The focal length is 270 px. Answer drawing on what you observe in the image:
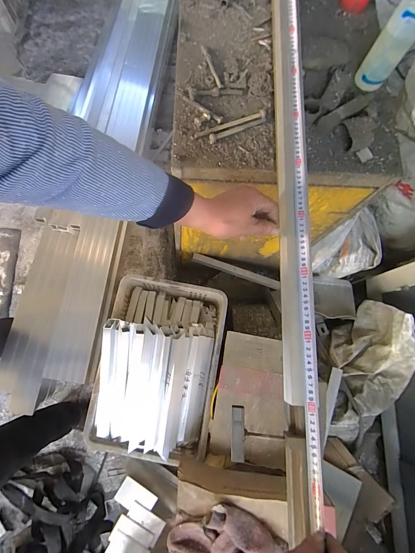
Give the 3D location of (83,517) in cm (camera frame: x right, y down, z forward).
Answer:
(-45.0, 86.2, 91.7)

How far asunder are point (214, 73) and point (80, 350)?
80.4 cm

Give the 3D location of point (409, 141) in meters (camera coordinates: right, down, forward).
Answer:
(0.594, -0.401, 0.894)

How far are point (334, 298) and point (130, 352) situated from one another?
0.80 metres

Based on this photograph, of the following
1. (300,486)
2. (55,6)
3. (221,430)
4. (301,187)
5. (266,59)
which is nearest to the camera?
(300,486)

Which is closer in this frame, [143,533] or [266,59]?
[266,59]

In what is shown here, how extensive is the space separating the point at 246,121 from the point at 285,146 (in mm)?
116

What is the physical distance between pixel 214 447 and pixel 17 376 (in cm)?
65.7

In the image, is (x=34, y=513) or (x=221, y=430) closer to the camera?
(x=221, y=430)

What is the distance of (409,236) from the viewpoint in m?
1.13

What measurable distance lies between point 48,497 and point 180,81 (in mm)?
1363

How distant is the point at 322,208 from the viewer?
69.9 centimetres

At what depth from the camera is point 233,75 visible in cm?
60.1

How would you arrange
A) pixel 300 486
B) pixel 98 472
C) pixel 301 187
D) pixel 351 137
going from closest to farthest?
1. pixel 300 486
2. pixel 301 187
3. pixel 351 137
4. pixel 98 472

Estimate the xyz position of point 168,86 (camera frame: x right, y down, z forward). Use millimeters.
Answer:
(-212, -958, 1405)

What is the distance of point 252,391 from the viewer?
77.3 centimetres

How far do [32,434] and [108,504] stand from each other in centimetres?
44.2

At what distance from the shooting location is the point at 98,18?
1452mm

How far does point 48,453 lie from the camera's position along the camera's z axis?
0.97m

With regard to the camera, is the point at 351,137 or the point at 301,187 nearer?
the point at 301,187

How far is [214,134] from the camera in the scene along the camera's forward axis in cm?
56.2

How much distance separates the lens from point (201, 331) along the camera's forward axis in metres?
0.84

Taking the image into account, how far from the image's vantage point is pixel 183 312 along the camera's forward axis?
37.32 inches
